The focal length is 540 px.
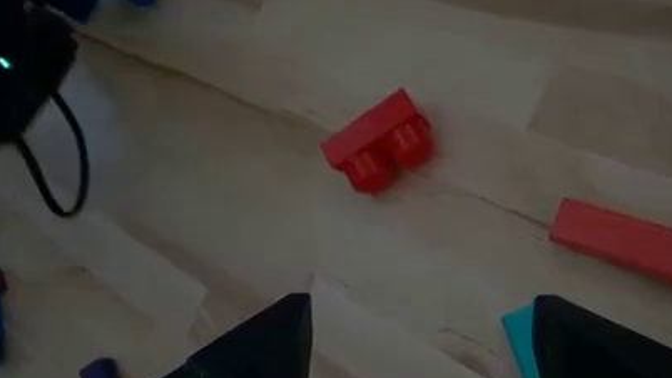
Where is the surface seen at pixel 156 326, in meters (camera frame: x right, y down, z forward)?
(-0.137, 0.106, 0.422)

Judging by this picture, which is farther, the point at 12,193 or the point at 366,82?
the point at 12,193

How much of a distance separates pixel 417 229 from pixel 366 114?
7.7cm

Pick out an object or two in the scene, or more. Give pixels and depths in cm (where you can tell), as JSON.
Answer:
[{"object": "red brick", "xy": [380, 139], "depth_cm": 33.2}, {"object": "red bar", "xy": [637, 241], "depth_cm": 26.2}, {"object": "teal bar", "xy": [530, 370]}]

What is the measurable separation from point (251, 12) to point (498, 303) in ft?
1.00

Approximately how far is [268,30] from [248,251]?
17.5cm

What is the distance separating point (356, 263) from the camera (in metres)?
0.35

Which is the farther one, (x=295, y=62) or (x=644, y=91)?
(x=295, y=62)

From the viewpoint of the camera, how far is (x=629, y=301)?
26.7 centimetres

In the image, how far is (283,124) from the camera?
0.41 m

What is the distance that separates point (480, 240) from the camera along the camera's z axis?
315 millimetres

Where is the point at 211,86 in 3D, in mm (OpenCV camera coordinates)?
(-100, -83, 456)

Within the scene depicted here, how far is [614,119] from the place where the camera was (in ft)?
0.97

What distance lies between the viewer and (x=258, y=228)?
1.303 feet

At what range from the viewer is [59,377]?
46.1 cm

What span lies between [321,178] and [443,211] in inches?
3.66

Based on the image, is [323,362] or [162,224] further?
[162,224]

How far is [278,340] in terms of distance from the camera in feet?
0.27
